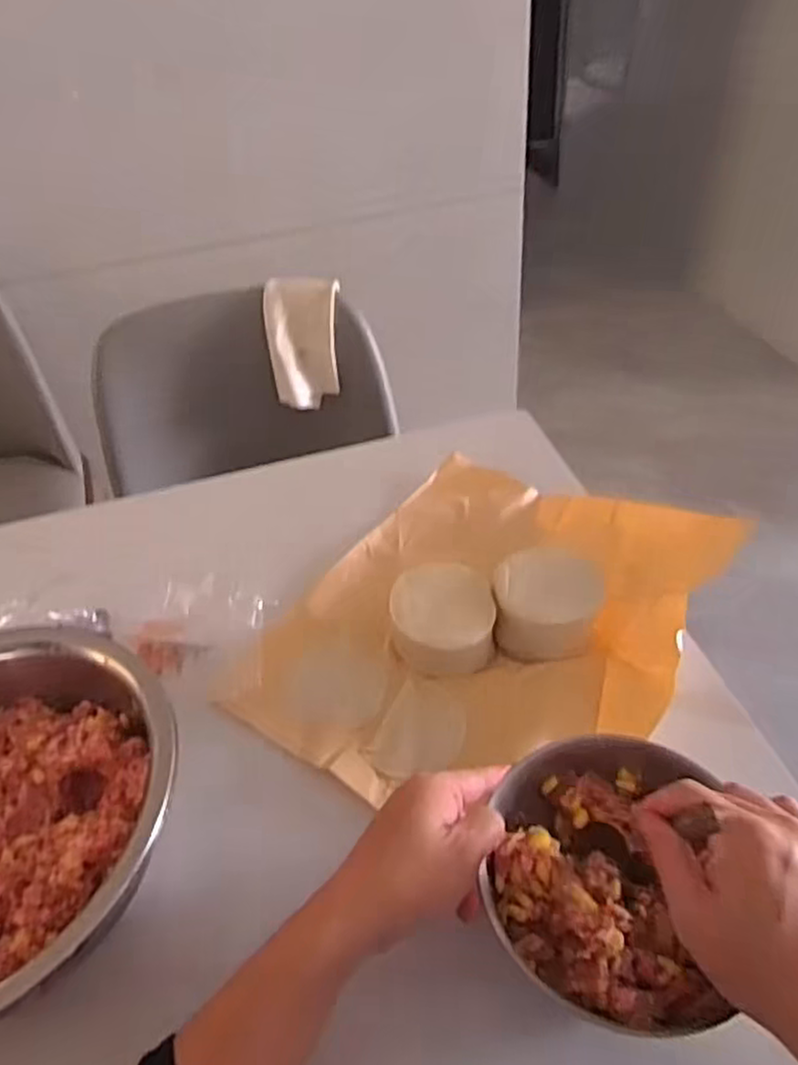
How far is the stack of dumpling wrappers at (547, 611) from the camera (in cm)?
60.5
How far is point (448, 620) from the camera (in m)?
0.59
